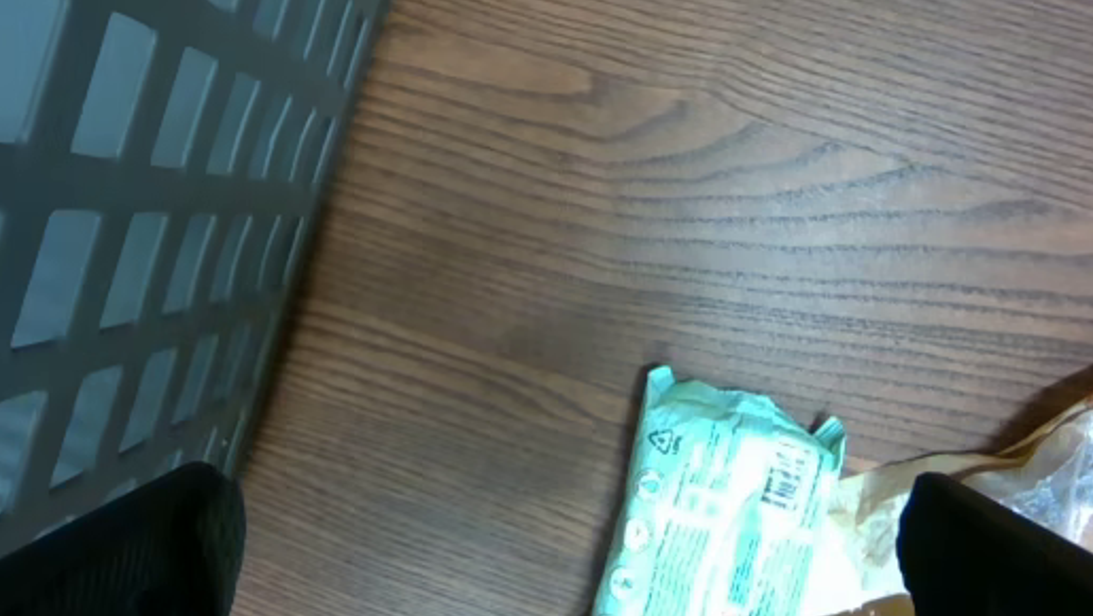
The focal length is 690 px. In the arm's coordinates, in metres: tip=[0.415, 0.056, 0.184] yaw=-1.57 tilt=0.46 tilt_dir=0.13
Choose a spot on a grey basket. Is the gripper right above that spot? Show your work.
Grey basket: pixel (126, 15)
Going straight down, the gripper lands at: (587, 343)
Offset right in the picture ≈ -0.078 m
Offset up in the picture ≈ 0.076 m
Picture right, in the arm's axes = (cos(yaw), sin(yaw)) = (cos(-1.57), sin(-1.57)) = (0.001, -1.000)
Picture up, in the arm's axes = (-sin(yaw), cos(yaw)) = (1.000, 0.001)
Move = offset right · picture right + offset up · picture up = -0.078 · (0.001, -1.000) + 0.076 · (1.000, 0.001) = (0.076, 0.078) m
New position = tip + move = (0.415, 0.056) + (0.076, 0.078) = (0.491, 0.134) m
Length of the move = √(0.076² + 0.078²) = 0.109 m
Lined up (within 0.02 m)? 0.109 ≥ 0.02, so no
